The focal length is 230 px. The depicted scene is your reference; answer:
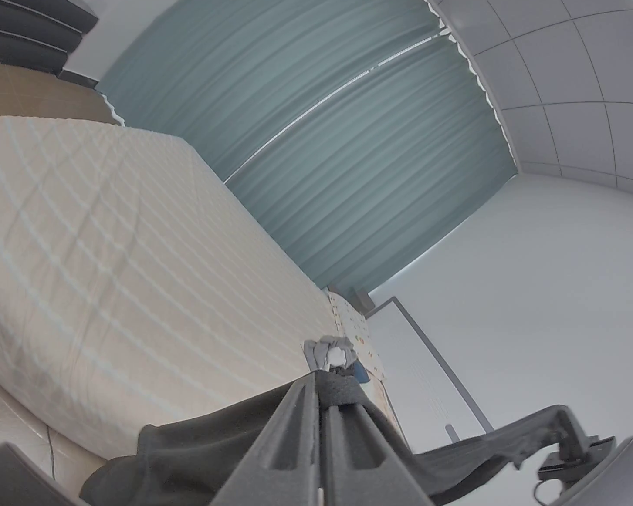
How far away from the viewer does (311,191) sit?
1879mm

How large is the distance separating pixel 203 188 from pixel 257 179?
2.500 ft

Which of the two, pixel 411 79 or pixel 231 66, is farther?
pixel 411 79

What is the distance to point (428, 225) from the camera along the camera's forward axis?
2096 millimetres

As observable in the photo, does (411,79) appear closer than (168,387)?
No

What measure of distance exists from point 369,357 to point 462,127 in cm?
221.0

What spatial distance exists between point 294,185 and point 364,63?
1207 mm

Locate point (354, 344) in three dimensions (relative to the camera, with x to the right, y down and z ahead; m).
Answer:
(0.233, 0.562, 1.312)

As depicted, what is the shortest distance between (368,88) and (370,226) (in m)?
1.204

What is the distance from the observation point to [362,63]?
1.540 m

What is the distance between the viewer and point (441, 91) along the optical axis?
5.443 feet

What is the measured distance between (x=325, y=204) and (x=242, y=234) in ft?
3.137

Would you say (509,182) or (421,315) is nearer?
(421,315)

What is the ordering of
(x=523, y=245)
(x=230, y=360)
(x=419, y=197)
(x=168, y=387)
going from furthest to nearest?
(x=419, y=197) → (x=523, y=245) → (x=230, y=360) → (x=168, y=387)

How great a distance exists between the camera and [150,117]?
1499 mm

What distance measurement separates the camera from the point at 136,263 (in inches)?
17.00

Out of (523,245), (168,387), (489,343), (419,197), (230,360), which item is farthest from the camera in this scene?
(419,197)

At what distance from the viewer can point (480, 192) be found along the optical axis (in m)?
2.023

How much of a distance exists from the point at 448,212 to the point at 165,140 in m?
2.392

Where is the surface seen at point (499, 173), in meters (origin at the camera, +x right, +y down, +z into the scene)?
(1.984, -0.891, 1.971)

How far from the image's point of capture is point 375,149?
1805mm

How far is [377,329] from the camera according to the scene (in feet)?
5.835

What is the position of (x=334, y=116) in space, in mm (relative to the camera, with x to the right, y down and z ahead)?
(142, -1115, 1683)
